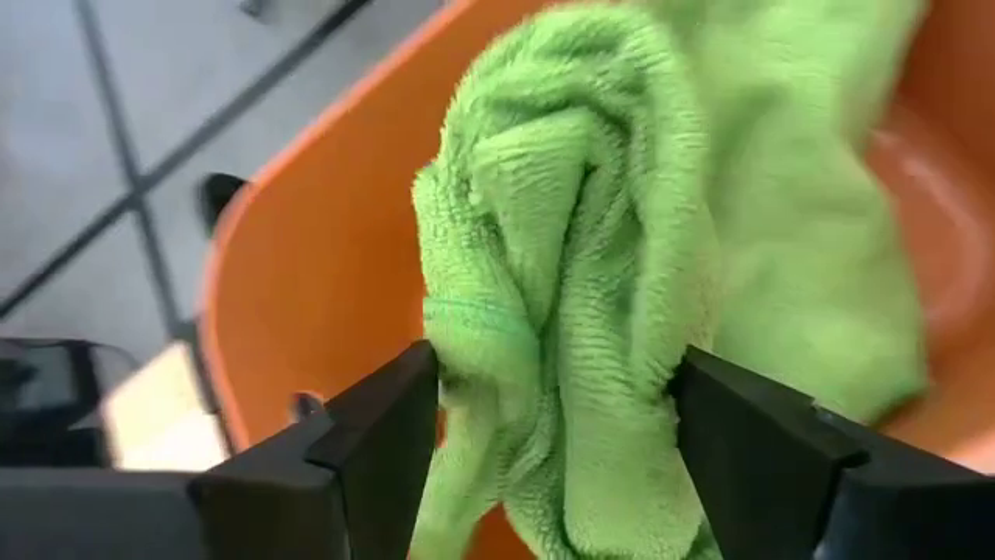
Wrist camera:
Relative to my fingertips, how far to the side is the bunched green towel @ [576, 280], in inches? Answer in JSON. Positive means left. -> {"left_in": -0.2}
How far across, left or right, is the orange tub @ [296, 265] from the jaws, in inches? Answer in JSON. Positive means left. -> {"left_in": 3.8}
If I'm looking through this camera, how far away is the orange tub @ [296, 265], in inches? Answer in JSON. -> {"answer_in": 8.2}
